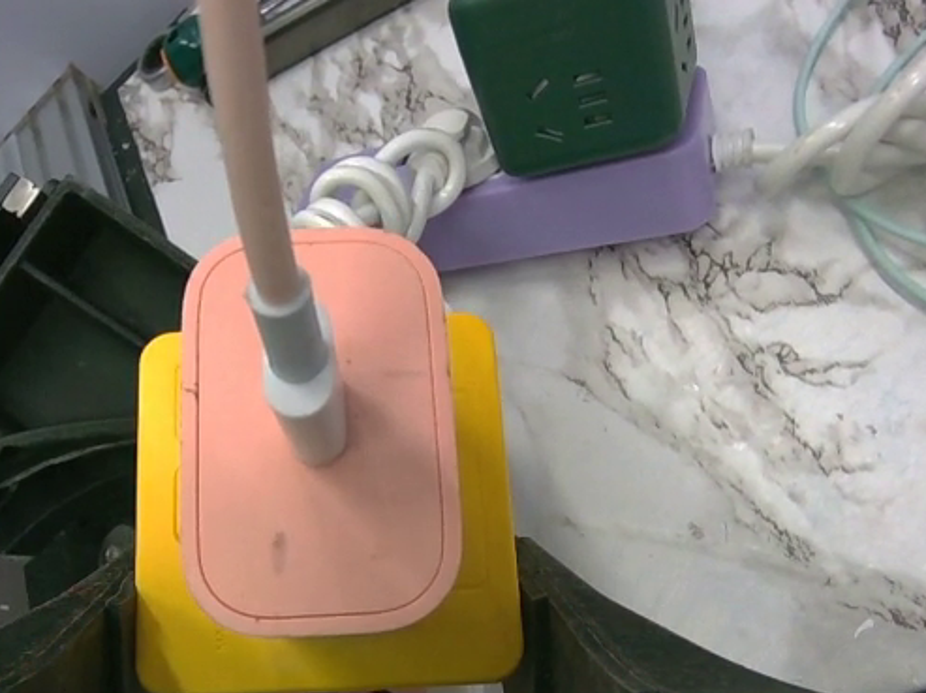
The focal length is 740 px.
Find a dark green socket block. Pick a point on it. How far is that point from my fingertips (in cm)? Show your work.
Where the fingertips would meet: pixel (341, 552), depth ~ 14.9 cm
Dark green socket block: pixel (581, 83), depth ~ 20.9 cm
Ahead = object depth - fingertip depth = 20.9 - 14.9 = 6.0 cm
Right of the fingertips ~ 6.6 cm
Down from the fingertips ~ -12.6 cm
Straight-line distance = sqrt(ahead**2 + right**2 + down**2) = sqrt(6.0**2 + 6.6**2 + (-12.6)**2) = 15.4 cm
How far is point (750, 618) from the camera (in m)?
0.219
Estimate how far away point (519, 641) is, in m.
0.107
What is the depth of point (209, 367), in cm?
8.7
